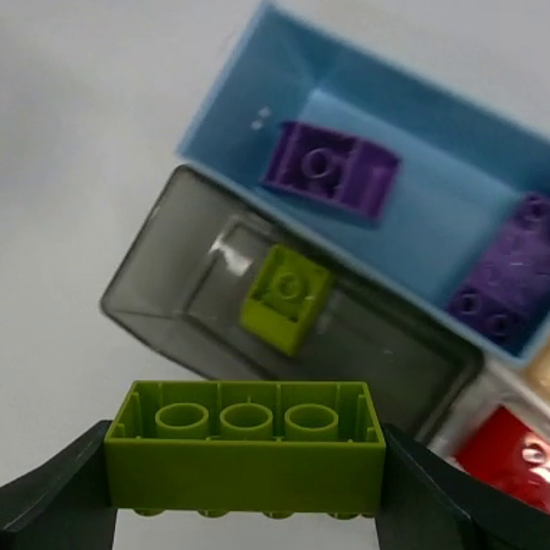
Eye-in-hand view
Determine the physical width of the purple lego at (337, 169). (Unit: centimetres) 3.2 centimetres
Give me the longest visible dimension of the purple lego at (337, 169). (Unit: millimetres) 58 millimetres
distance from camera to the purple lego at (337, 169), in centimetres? 25.2 centimetres
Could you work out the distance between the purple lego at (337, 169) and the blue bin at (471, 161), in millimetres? 66 millimetres
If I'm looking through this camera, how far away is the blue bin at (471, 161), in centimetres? 26.4 centimetres
